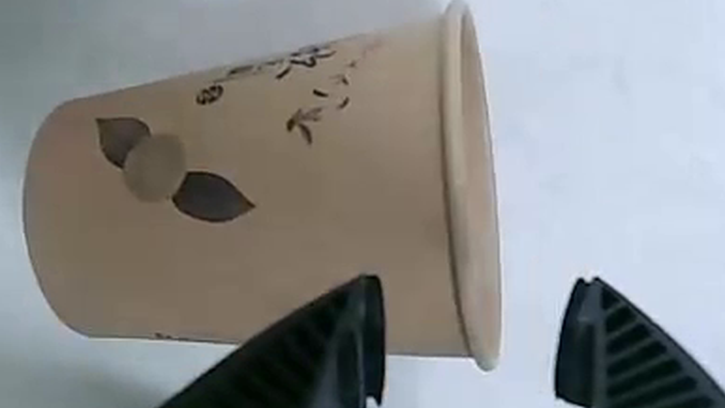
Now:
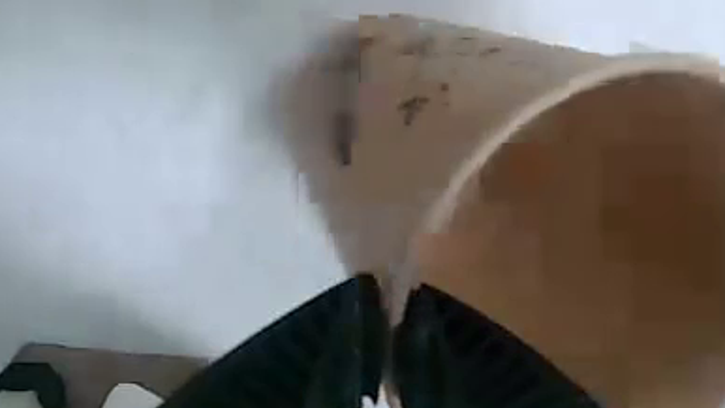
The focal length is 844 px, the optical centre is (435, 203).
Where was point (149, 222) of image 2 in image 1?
hidden
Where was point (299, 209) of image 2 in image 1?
hidden
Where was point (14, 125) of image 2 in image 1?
out of view
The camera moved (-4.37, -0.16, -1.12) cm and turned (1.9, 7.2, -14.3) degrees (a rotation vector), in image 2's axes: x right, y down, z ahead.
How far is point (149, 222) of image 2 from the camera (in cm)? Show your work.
Same point in image 1: hidden, so can't triangulate
Estimated depth ≈ 21.8 cm
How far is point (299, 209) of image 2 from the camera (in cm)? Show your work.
Same point in image 1: hidden, so can't triangulate
Estimated depth ≈ 22.0 cm
